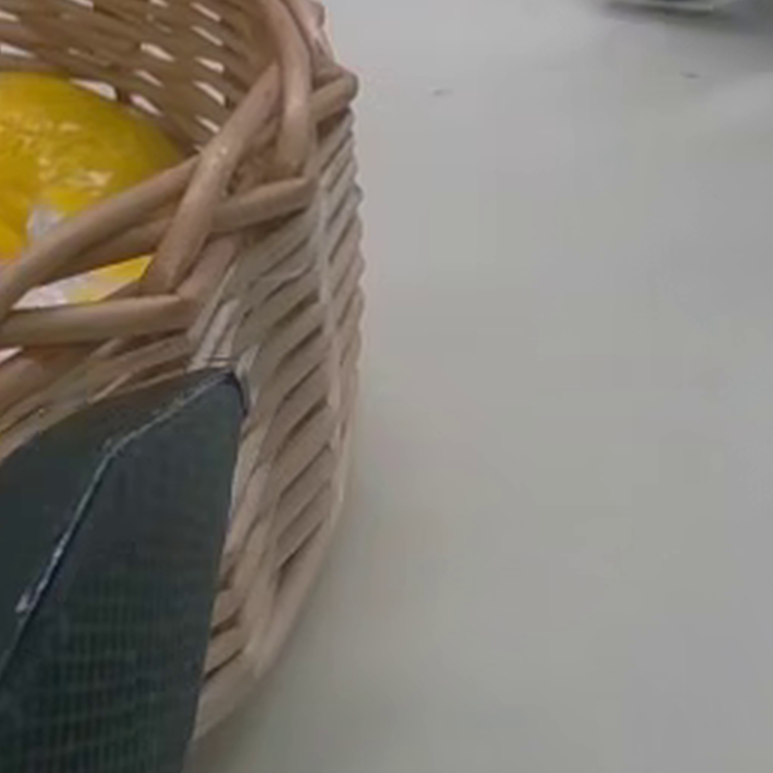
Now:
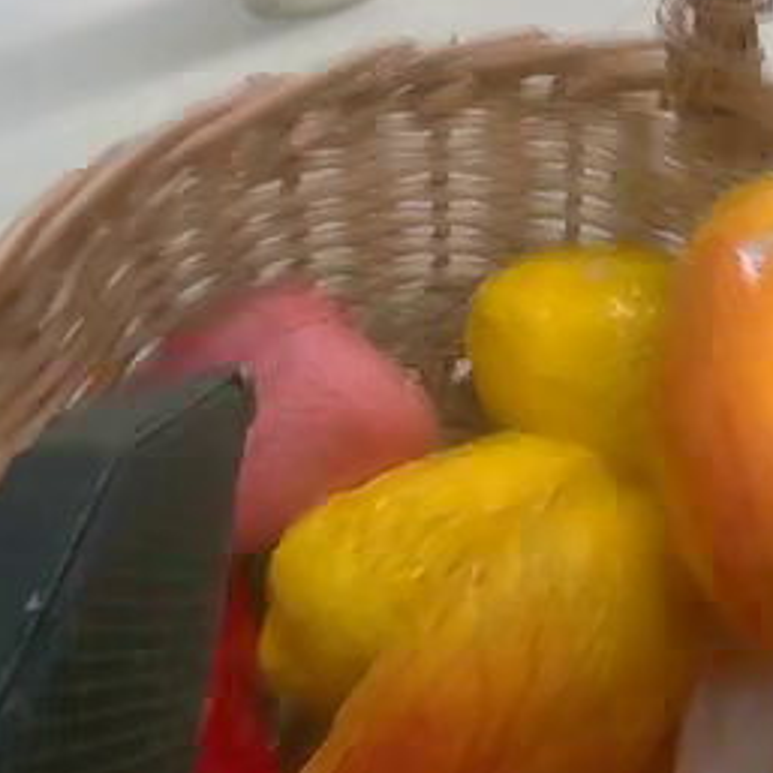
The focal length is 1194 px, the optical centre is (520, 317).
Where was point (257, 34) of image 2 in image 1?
out of view
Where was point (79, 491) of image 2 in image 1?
on the gripper
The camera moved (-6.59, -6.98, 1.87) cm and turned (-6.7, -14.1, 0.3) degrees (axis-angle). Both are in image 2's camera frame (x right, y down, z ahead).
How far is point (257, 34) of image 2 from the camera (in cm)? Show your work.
In image 1: out of view, so can't triangulate
Depth ~ 46.8 cm
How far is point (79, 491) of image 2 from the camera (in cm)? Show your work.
In image 1: it moves with the camera, so can't triangulate
Depth ~ 7.1 cm
